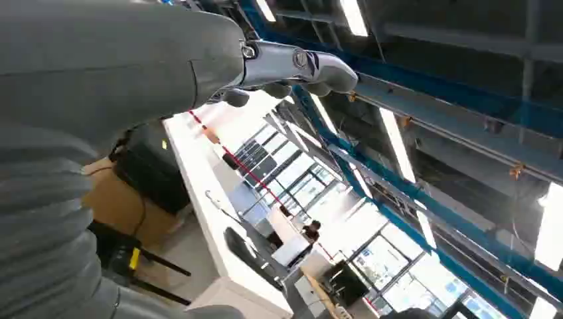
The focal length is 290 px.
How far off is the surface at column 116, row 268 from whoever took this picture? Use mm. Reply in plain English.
Relative to the camera, the surface at column 116, row 268 sits at a depth of 495 mm.
